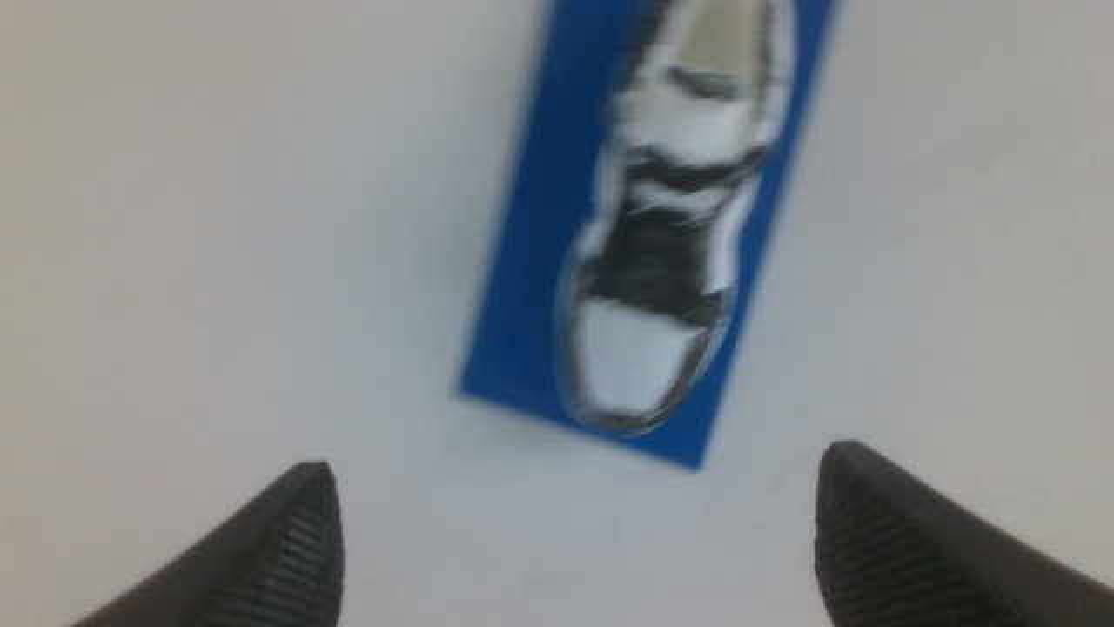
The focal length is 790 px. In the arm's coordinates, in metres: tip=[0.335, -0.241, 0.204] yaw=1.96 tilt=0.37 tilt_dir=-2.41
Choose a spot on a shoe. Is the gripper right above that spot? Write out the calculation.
Shoe: at (702, 98)
Spot straight below the gripper: (624, 411)
Gap right in the image ~ 0.025 m
Gap up in the image ~ 0.088 m
Image right, in the arm's axes = (cos(yaw), sin(yaw)) = (cos(1.96), sin(1.96)) = (-0.379, 0.925)
Image up, in the arm's axes = (-sin(yaw), cos(yaw)) = (-0.925, -0.379)
Move = gap right * image right + gap up * image up = 0.025 * (-0.379, 0.925) + 0.088 * (-0.925, -0.379) = (-0.091, -0.010) m
Target = tip + move = (0.335, -0.241) + (-0.091, -0.010) = (0.244, -0.251) m
Distance to move = sqrt((-0.091)**2 + (-0.010)**2) = 0.092 m
Lined up (within 0.02 m)? 0.092 >= 0.02, so no
